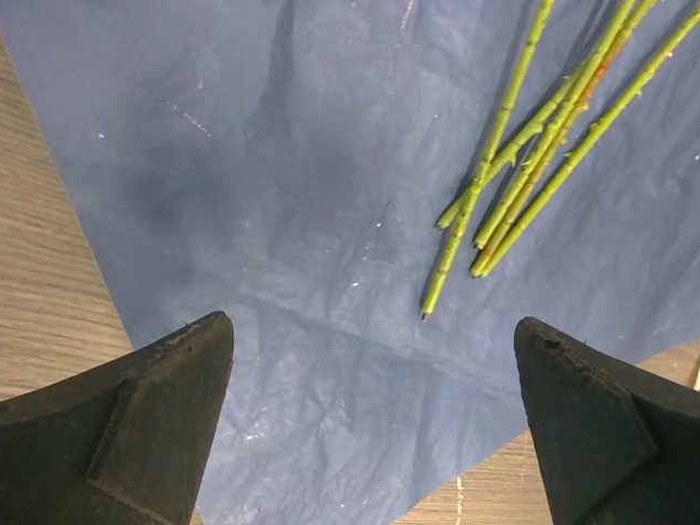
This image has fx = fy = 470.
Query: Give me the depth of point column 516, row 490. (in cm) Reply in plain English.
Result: Along the camera's viewing axis, point column 516, row 490 is 31.2 cm out.
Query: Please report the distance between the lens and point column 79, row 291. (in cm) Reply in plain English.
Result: Point column 79, row 291 is at a depth of 16.5 cm.
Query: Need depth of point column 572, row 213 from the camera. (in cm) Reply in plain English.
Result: Measured from the camera, point column 572, row 213 is 24.3 cm away.
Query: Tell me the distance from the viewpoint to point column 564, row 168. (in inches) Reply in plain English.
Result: From where the picture was taken, point column 564, row 168 is about 8.9 in away.
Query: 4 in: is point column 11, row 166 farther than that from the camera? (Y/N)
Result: Y
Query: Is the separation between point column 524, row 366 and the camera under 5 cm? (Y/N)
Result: N
